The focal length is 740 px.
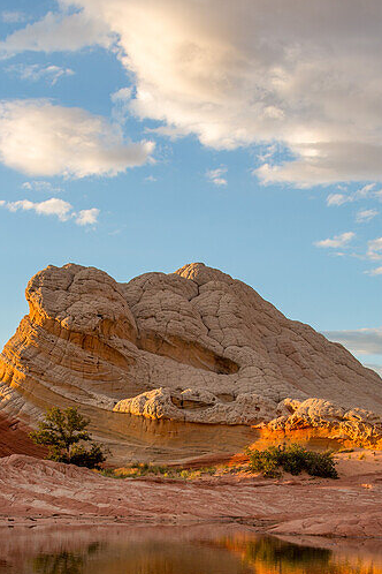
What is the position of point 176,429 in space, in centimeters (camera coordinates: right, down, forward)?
(-91, 906, 4641)

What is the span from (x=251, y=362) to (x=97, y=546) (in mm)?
42224

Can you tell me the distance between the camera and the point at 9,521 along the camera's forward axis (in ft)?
83.7

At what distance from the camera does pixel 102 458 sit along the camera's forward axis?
40.7 m

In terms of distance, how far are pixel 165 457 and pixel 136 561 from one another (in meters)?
28.8

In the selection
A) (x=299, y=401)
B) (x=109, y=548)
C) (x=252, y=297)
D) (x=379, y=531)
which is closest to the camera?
(x=109, y=548)

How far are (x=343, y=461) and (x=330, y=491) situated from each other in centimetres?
781

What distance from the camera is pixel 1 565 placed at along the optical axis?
15232 millimetres

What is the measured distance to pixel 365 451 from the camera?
40019 mm

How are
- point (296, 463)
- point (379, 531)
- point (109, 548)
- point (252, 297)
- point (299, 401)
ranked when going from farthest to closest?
1. point (252, 297)
2. point (299, 401)
3. point (296, 463)
4. point (379, 531)
5. point (109, 548)

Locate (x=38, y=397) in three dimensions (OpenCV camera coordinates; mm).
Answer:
(-10503, 7631, 50647)

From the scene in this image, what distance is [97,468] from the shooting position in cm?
4039

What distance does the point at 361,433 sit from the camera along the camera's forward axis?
1622 inches

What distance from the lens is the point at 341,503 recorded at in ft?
95.9

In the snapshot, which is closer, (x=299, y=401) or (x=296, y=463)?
(x=296, y=463)

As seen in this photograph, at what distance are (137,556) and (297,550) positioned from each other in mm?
4805

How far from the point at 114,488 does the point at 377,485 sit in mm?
11962

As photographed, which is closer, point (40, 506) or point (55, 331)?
point (40, 506)

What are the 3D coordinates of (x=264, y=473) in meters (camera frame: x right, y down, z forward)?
(3.65, 9.27, 36.09)

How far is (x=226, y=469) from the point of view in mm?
39699

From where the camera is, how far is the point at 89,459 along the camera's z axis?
39540 mm

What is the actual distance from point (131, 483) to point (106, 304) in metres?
25.4
